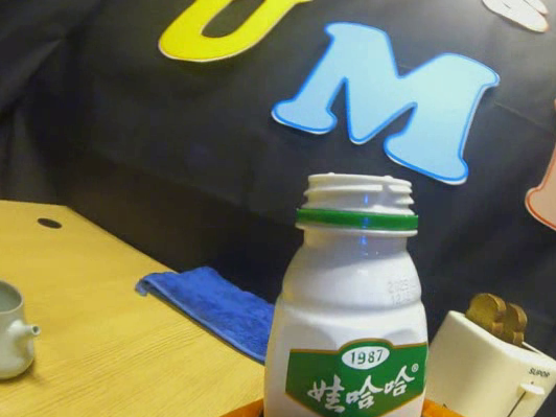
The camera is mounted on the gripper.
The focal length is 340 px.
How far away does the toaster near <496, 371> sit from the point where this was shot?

9.4 in

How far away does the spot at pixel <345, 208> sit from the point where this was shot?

3.4 in

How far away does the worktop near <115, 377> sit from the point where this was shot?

9.7 in

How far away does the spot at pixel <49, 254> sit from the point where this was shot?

18.0 in

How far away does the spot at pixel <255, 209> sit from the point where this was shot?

21.1 in

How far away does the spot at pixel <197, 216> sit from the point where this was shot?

22.3 in

